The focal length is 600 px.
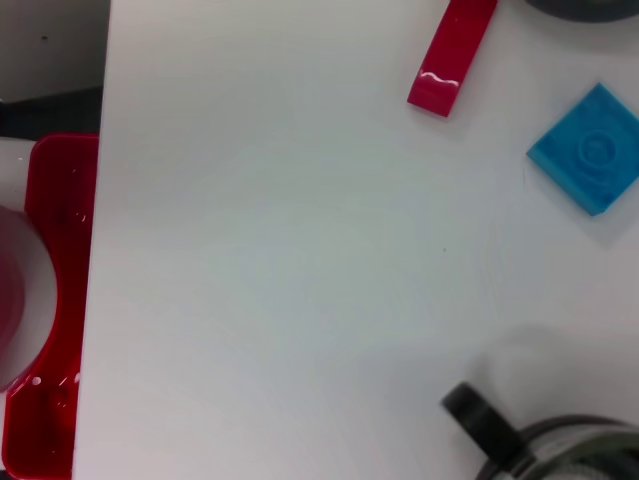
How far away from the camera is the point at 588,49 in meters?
0.221

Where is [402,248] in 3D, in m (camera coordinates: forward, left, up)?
(0.215, -0.027, -0.002)

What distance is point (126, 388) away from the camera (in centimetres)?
21.1

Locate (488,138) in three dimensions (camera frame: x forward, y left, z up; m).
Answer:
(0.218, -0.059, 0.038)

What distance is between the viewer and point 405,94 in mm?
221

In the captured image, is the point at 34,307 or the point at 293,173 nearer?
the point at 293,173

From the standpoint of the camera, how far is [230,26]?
227mm

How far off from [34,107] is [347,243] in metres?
0.935

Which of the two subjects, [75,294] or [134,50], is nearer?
[134,50]

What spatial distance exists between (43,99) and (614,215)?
38.28 inches

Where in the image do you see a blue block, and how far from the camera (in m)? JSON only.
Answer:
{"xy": [591, 149], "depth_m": 0.207}

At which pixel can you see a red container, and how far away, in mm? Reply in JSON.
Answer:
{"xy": [75, 290], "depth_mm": 685}

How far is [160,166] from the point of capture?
22.1cm

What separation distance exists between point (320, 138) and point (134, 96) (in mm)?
71

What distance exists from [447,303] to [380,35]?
0.101 m

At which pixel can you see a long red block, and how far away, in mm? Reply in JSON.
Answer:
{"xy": [451, 59], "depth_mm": 211}

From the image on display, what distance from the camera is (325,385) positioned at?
209 millimetres

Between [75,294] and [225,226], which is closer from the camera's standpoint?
[225,226]

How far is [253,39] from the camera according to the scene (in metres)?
0.226

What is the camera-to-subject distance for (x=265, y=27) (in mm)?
227
